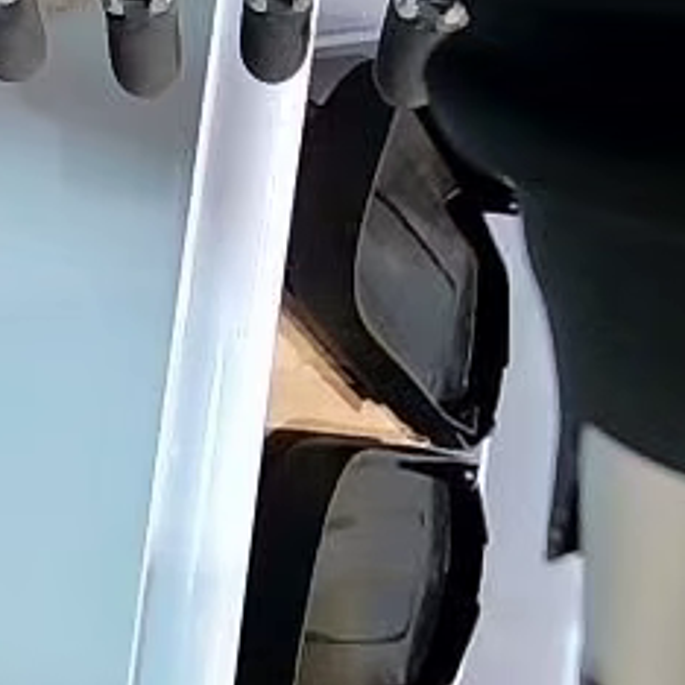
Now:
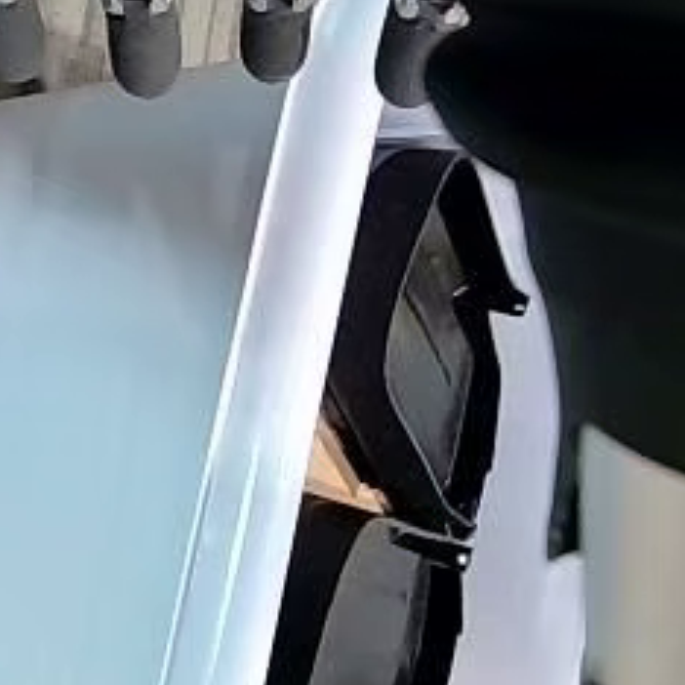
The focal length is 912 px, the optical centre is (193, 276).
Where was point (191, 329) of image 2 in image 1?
[166, 241]
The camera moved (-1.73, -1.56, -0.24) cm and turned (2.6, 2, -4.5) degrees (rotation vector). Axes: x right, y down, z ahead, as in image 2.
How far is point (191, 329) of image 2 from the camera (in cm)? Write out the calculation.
In image 1: (166, 241)
Lens distortion: small
Without the rotation = (166, 241) rotated by (-2.6, -2, 4.5) degrees = (135, 279)
Disparity in x = 135 - 191 = -56 px
Pixels from centre = 135 - 193 = -58 px
Depth = (focal length * move right - pixels from centre * move ahead) / disparity = (912 * (-1.73) - (-58) * (-0.24)) / (-56) = (-1577.76 - 13.92) / (-56) = -1591.68 / (-56) = 28.4 cm
